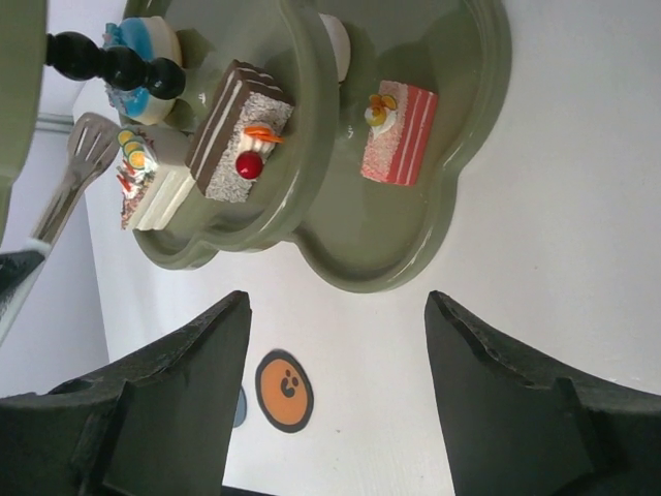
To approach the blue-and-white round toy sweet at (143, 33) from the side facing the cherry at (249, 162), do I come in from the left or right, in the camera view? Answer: Right.
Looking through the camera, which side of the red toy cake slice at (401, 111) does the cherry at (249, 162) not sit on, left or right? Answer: Right.
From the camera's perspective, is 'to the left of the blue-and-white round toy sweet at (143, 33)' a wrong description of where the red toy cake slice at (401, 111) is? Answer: Yes.
